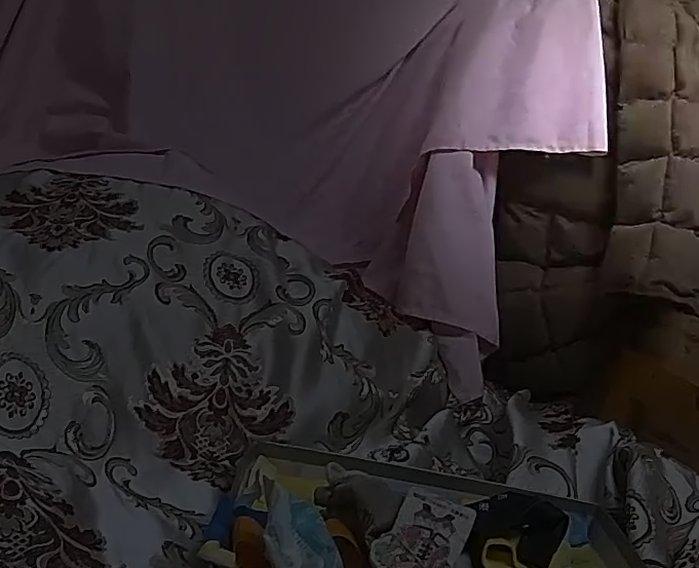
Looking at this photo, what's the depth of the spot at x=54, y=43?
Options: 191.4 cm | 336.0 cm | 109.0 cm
109.0 cm
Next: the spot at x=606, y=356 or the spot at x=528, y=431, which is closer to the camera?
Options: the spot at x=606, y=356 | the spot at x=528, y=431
the spot at x=528, y=431
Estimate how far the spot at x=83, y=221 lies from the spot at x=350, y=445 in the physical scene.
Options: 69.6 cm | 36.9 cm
36.9 cm
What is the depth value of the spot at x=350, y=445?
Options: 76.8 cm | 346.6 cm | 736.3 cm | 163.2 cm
76.8 cm
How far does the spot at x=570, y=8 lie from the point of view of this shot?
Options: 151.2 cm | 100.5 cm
100.5 cm
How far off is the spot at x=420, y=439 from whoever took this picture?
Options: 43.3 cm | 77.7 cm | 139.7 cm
77.7 cm
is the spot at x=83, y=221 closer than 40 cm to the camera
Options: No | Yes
No
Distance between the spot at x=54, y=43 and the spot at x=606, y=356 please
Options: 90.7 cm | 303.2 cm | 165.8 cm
90.7 cm
